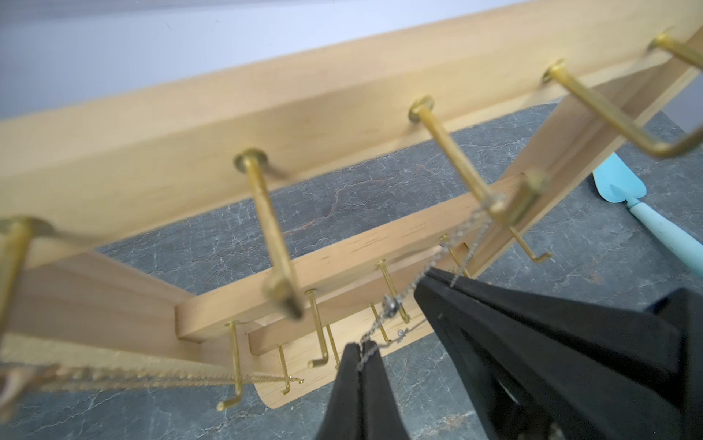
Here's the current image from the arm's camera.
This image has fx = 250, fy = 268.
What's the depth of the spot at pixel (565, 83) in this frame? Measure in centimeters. About 6.4 centimeters
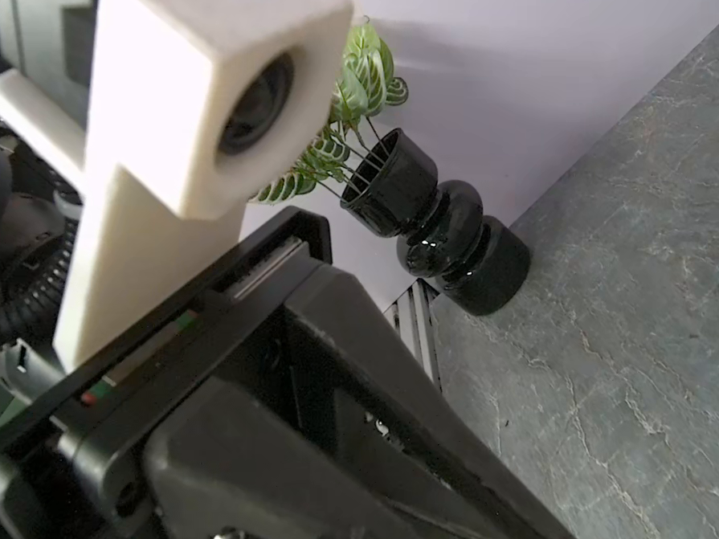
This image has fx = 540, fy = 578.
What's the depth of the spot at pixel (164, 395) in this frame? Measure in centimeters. About 11.9 centimeters
